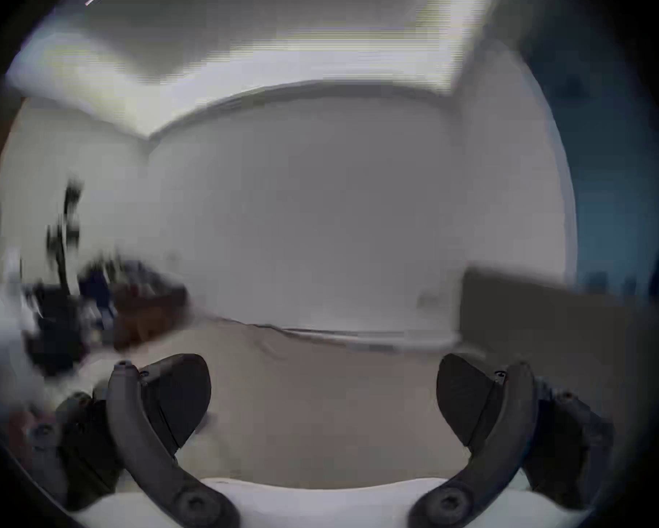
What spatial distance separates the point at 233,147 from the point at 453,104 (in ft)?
6.062

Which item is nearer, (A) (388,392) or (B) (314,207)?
(A) (388,392)

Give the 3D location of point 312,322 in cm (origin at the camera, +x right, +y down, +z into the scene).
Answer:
(-12.1, 42.8, 147.5)

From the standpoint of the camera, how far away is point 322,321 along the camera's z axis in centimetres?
146.2

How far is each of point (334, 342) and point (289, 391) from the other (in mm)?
517

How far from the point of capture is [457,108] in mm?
1095

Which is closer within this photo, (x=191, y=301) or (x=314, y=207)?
(x=314, y=207)

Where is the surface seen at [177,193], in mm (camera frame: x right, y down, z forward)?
(-1473, -685, 1576)

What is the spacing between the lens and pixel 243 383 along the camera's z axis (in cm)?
81.8

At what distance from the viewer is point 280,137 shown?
54.72 inches

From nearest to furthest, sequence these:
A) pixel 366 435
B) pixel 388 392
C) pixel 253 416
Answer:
pixel 366 435 → pixel 253 416 → pixel 388 392

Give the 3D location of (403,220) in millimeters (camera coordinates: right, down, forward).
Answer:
(492, -287, 1302)

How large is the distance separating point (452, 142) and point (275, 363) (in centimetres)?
184.6

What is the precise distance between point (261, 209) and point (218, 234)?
0.447 meters

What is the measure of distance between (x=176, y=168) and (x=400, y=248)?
221.1 cm

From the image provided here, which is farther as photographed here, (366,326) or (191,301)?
(191,301)

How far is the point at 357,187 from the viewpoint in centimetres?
133.1

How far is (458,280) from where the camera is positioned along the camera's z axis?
126.5 centimetres

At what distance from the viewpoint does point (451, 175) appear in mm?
1196

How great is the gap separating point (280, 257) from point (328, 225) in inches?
16.39

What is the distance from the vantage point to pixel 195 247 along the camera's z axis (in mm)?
1584

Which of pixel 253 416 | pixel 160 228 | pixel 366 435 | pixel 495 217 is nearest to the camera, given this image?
pixel 366 435

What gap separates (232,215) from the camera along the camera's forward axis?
1497mm
